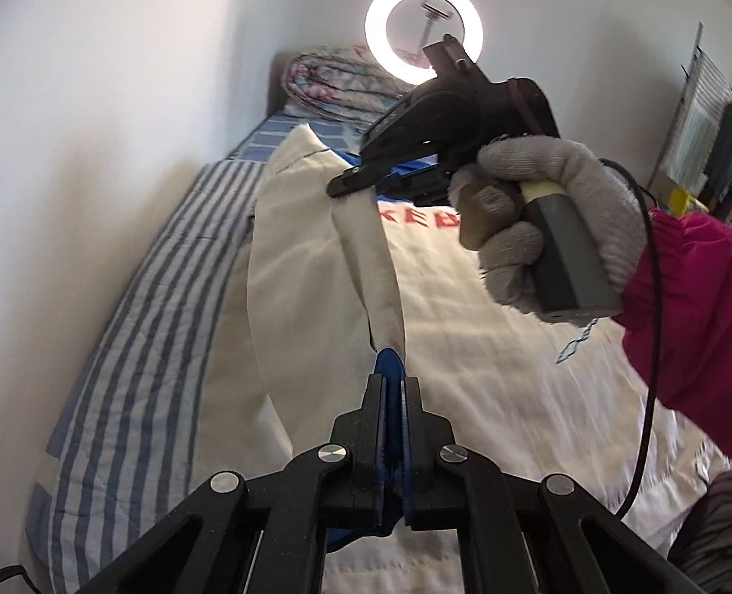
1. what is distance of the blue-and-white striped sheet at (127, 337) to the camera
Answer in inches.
11 in
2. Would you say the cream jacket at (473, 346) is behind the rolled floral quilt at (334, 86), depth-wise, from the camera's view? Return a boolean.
False
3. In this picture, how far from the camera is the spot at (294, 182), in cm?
23 cm
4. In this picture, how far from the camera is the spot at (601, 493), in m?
0.22 m
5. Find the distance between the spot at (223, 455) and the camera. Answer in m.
0.23 m
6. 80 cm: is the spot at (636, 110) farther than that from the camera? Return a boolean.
True
